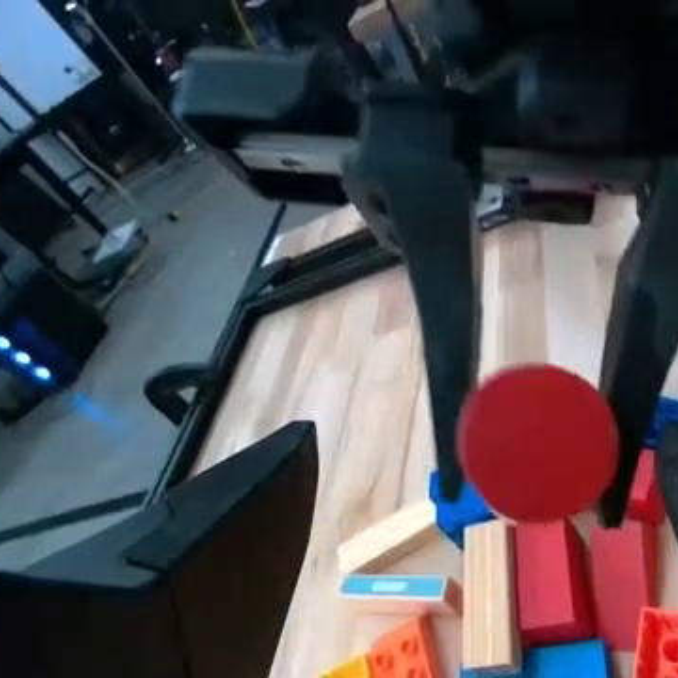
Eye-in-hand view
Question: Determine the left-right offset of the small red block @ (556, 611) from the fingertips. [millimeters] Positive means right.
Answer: +51

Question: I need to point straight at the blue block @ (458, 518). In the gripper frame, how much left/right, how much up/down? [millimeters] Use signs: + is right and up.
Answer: (+6, -161)

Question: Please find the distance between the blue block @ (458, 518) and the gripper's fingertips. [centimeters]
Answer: 25.9

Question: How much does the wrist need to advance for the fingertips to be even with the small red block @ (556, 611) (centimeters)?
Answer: 13.5

